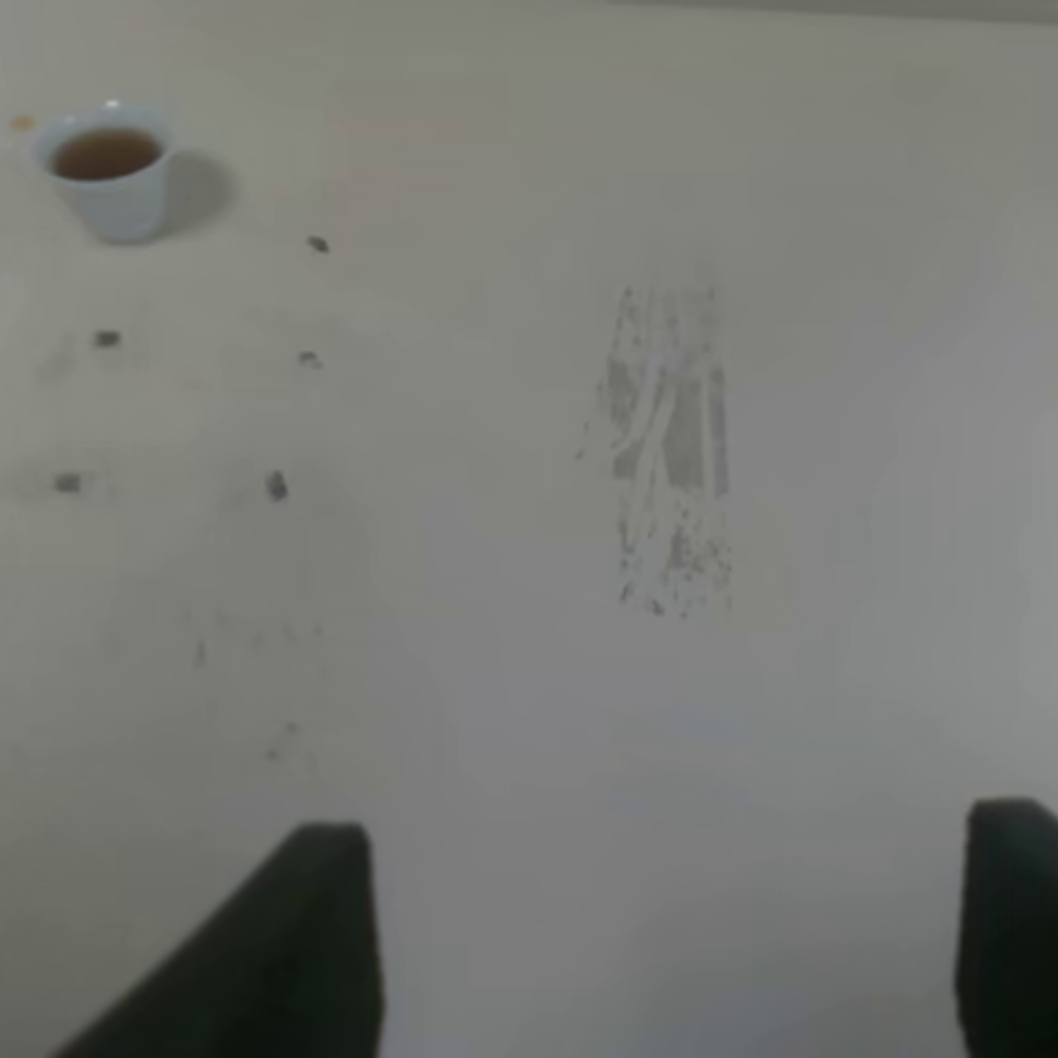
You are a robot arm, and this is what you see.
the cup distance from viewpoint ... 20.6in.
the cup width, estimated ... 1.8in.
